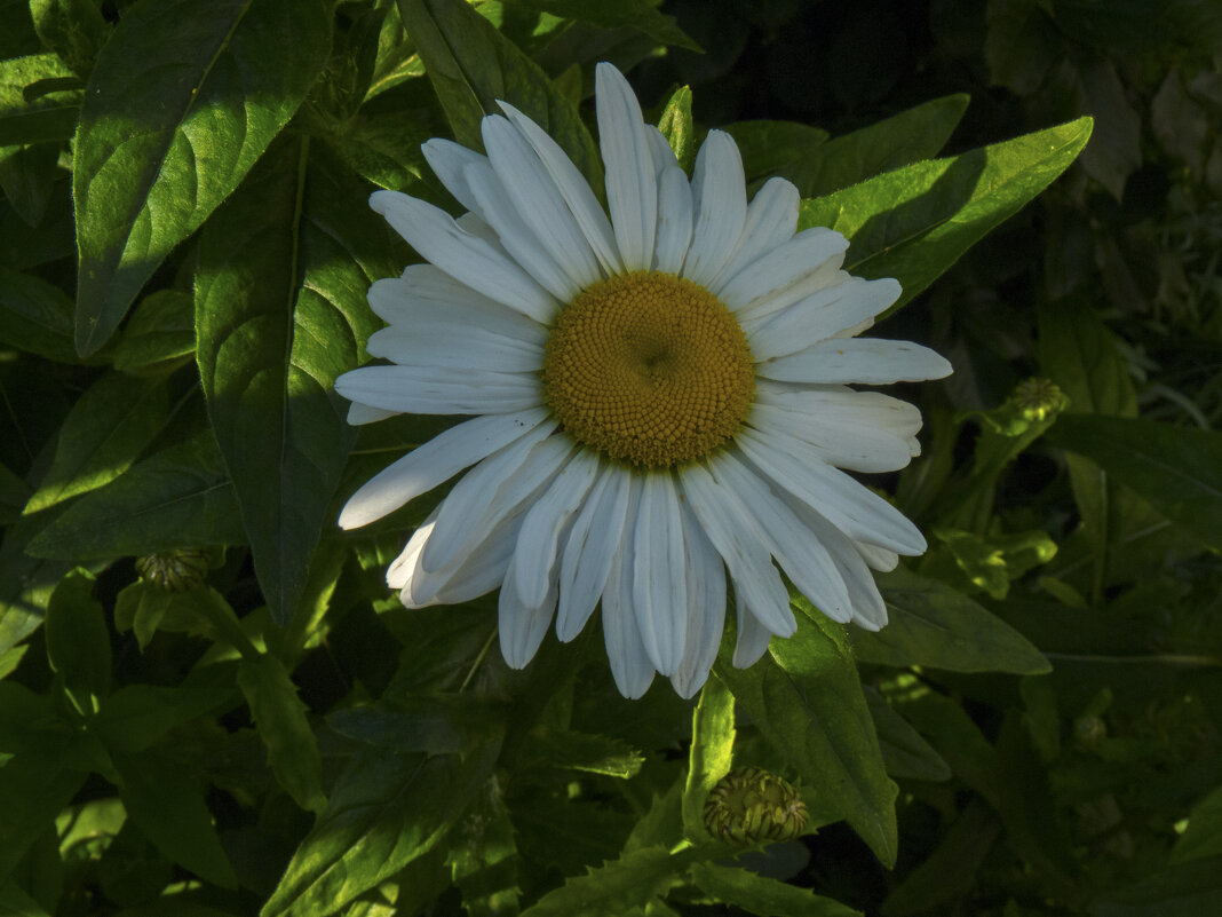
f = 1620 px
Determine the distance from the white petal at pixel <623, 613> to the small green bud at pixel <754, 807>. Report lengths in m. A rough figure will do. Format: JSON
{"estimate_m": 0.03}

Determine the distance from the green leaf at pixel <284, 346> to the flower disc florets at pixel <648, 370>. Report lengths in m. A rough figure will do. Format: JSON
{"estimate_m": 0.05}

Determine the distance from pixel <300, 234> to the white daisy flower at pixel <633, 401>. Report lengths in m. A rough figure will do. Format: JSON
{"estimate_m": 0.05}

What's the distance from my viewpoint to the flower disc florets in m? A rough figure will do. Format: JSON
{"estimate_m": 0.21}

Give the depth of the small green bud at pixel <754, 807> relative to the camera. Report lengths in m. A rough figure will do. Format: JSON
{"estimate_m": 0.21}

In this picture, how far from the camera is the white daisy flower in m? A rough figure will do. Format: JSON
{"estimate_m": 0.20}

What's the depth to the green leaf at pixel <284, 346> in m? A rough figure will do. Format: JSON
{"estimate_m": 0.20}

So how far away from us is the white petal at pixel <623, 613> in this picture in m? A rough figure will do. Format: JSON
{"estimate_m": 0.20}

